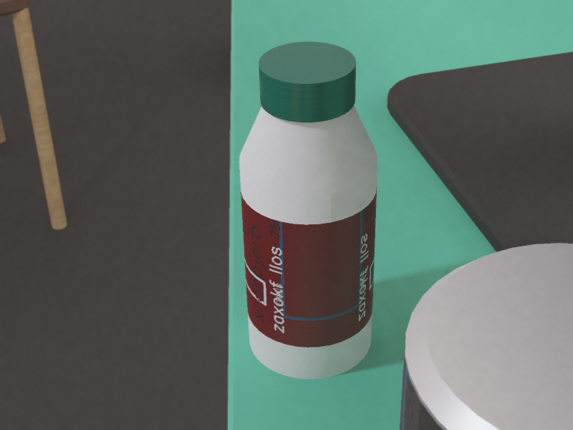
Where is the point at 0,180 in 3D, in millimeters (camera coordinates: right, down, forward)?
(-578, -70, 1977)

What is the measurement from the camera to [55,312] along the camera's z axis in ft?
5.344

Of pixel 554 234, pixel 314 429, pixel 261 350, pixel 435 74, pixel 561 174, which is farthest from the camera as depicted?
pixel 435 74

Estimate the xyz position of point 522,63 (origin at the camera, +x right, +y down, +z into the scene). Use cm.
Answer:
(12.7, -8.2, 52.8)

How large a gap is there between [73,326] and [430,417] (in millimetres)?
1467

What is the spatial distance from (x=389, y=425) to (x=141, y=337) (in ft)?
4.196

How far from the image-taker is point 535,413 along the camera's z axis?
179 millimetres

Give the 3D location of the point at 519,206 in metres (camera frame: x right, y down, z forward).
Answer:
(0.099, -0.004, 0.415)

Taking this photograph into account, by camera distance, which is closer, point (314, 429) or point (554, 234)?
point (314, 429)

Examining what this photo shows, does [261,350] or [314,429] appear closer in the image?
[314,429]

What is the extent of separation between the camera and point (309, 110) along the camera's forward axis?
29.4 cm

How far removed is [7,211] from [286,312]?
1.644 meters

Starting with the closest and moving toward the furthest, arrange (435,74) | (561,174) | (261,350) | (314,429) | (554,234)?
1. (314,429)
2. (261,350)
3. (554,234)
4. (561,174)
5. (435,74)

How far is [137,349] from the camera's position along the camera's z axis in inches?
60.95

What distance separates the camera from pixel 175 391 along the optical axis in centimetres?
146.8

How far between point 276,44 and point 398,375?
285 millimetres

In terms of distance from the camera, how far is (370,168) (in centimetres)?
31.1

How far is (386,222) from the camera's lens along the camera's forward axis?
424 millimetres

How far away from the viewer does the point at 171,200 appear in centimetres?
190.2

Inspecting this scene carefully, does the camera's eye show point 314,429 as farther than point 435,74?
No

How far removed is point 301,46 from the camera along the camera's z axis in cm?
31.1

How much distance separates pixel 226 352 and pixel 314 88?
1277 mm
